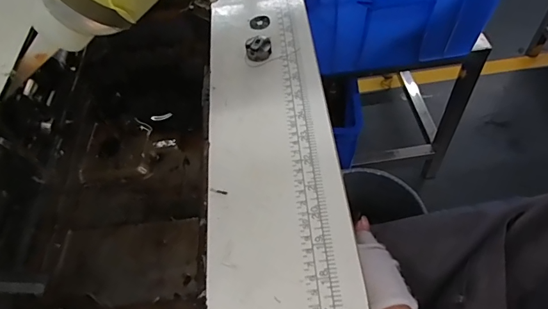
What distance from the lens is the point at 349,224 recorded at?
11.83 inches

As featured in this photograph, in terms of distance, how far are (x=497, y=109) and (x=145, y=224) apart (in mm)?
1174

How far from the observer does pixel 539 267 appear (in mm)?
382

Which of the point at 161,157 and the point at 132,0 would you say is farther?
the point at 161,157

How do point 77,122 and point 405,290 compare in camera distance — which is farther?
point 77,122

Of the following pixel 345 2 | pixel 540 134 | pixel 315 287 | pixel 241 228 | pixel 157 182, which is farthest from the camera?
pixel 540 134

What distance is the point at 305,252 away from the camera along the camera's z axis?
29.0 cm

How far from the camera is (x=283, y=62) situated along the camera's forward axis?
411mm

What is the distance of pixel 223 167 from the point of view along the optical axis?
34.0cm

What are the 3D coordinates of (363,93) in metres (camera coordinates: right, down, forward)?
(0.301, -0.205, 1.323)

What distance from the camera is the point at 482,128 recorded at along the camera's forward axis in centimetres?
120.1

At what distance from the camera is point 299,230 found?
11.86 inches

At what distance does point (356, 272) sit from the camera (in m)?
0.280

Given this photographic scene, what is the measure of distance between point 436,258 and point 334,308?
0.209 m

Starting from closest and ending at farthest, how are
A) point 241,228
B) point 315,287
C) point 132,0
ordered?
point 132,0, point 315,287, point 241,228

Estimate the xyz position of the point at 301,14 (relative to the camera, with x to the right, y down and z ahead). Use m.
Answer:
(0.031, -0.160, 0.451)

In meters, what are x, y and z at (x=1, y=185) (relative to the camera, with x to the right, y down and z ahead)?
(-0.182, 0.021, 0.264)

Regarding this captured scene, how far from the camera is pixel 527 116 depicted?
1173mm

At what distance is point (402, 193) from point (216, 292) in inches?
25.12

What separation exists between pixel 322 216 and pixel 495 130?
108.2 cm

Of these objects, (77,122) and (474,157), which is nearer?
(77,122)

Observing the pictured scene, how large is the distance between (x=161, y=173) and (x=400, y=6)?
46.0 centimetres

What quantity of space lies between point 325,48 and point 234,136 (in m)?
0.406
